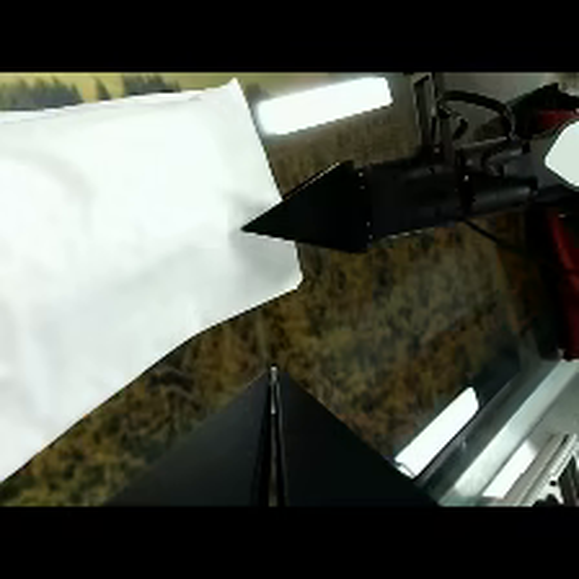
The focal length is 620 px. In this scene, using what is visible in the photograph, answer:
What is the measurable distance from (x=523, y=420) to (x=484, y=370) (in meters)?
0.11

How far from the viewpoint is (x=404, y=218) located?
452 mm

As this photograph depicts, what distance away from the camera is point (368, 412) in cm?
59.9

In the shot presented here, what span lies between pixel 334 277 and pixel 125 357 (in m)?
0.23

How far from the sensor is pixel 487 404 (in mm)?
758

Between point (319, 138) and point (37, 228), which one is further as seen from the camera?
point (319, 138)

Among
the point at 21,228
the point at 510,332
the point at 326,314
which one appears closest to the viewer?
the point at 21,228

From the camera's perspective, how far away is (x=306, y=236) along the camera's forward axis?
0.46 meters

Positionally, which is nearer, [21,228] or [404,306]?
[21,228]

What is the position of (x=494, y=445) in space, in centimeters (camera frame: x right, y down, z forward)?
(27.1, 17.7, 74.8)

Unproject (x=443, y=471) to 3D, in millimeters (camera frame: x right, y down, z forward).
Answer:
(191, 190, 685)

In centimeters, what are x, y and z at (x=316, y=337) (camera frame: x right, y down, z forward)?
(4.2, 3.4, 55.4)

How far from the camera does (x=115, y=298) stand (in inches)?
16.21

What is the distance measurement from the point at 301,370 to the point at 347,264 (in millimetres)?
117

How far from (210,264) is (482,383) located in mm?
429

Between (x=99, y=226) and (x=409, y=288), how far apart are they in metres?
0.36

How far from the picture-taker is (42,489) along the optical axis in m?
0.38

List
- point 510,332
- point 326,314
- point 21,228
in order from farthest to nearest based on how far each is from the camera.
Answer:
point 510,332 > point 326,314 > point 21,228

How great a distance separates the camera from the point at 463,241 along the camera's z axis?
735 millimetres

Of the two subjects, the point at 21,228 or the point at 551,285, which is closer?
the point at 21,228

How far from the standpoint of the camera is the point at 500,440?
2.489 feet

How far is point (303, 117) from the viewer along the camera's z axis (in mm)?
555

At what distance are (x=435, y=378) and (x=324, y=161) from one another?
0.27m
